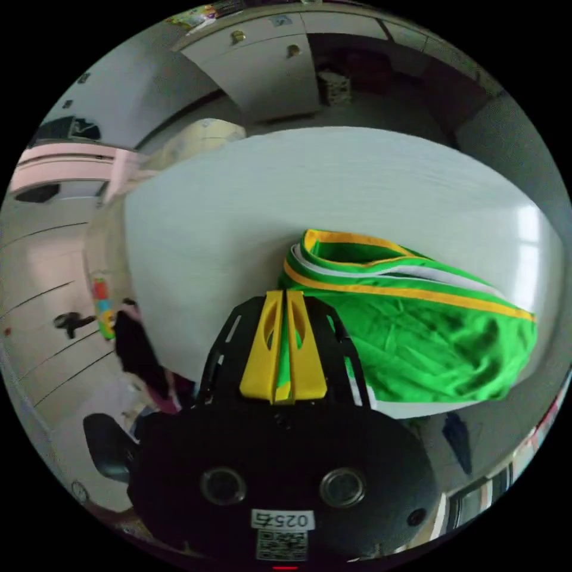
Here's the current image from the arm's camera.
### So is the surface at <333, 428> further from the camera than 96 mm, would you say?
nope

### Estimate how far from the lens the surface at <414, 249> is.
119 mm, roughly.

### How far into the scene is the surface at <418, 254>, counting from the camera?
Around 117 mm.

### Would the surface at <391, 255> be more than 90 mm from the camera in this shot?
yep

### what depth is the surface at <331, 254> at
Somewhere near 139 mm.

